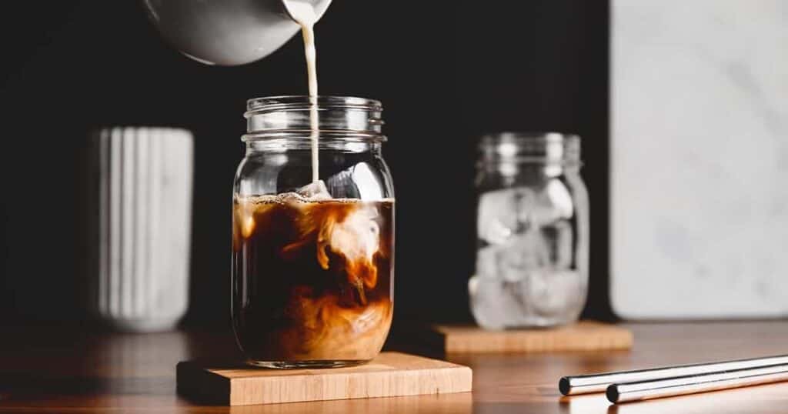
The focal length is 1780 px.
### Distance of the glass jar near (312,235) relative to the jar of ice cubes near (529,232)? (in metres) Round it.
Somewhere around 0.29 m.

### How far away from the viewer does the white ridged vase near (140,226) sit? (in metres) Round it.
Close to 1.16 m.

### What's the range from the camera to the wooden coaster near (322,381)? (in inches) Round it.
I'd estimate 34 in.

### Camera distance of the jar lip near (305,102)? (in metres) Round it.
0.90 m or so.

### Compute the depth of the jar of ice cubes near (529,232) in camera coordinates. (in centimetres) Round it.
It's 114 cm away.

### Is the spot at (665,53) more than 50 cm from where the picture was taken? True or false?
true

